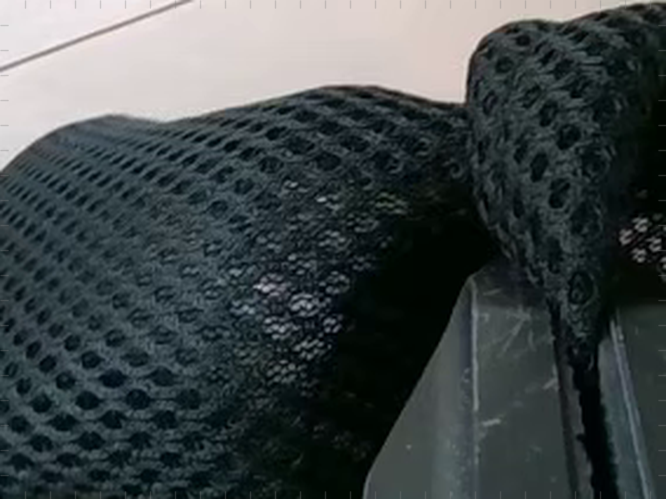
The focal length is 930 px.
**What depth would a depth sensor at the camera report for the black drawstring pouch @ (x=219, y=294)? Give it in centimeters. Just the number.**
9

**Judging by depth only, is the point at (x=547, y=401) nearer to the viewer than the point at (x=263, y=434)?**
yes

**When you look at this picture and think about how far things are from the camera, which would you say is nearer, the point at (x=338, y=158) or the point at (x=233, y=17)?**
point at (x=338, y=158)

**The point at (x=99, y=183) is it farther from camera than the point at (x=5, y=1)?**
no

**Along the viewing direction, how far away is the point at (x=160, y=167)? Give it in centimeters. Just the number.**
11

